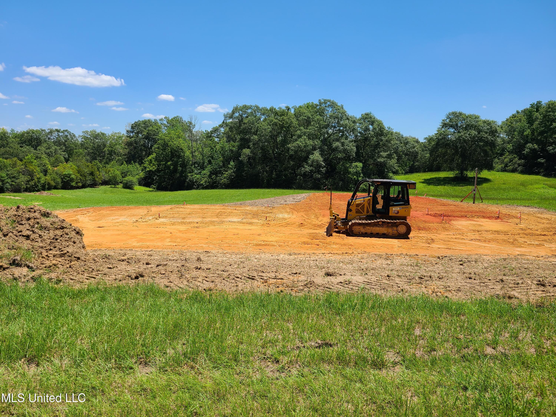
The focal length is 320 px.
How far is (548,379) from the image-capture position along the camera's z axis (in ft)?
13.9

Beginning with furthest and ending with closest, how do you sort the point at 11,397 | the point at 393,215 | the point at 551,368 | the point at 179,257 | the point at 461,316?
1. the point at 393,215
2. the point at 179,257
3. the point at 461,316
4. the point at 551,368
5. the point at 11,397

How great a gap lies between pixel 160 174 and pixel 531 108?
86289 millimetres

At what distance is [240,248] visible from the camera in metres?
14.5

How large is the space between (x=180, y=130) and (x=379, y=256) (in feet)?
216

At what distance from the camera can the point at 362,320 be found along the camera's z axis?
19.5 ft

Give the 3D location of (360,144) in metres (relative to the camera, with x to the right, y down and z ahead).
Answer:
(13.62, -10.51, 53.06)

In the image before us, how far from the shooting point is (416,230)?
65.2 ft

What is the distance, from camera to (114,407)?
3.61 metres

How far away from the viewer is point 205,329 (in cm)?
540

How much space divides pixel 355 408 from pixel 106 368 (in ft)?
10.7

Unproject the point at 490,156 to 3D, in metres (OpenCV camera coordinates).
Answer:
(34.06, -8.29, 51.72)

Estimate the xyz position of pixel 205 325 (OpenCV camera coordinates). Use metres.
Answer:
(-1.24, 2.00, 5.53)

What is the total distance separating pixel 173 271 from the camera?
31.6 feet

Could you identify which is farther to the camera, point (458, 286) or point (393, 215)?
point (393, 215)

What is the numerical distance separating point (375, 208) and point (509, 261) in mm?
6676

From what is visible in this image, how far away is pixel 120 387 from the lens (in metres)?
4.01

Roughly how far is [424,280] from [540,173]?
66.8 metres

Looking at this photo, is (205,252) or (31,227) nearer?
(31,227)

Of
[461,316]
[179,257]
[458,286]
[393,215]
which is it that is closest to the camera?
[461,316]

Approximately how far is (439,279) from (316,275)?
3597 mm

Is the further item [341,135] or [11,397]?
[341,135]

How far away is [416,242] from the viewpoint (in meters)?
16.5
